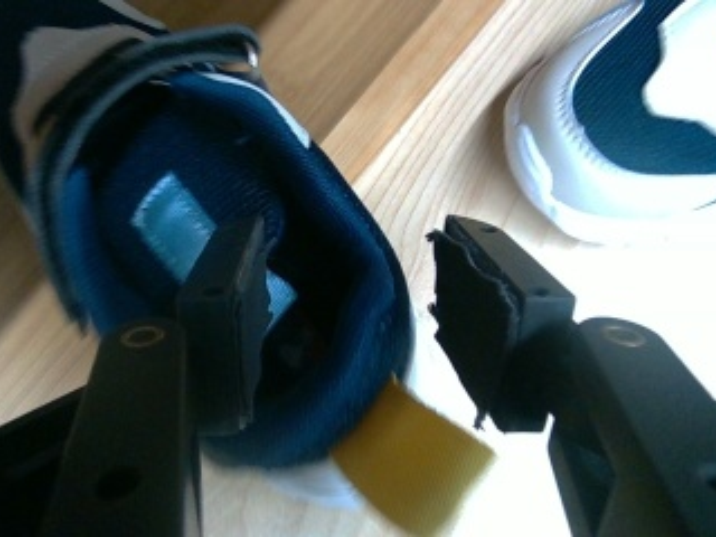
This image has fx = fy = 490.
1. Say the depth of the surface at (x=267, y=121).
It's roughly 12.4 centimetres from the lens.
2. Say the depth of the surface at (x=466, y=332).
It's roughly 10.0 centimetres from the lens.
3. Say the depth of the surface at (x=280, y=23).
It's roughly 22.3 centimetres from the lens.
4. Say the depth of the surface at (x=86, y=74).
It's roughly 12.6 centimetres from the lens.
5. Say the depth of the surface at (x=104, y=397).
It's roughly 5.9 centimetres from the lens.
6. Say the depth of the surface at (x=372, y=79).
It's roughly 21.7 centimetres from the lens.
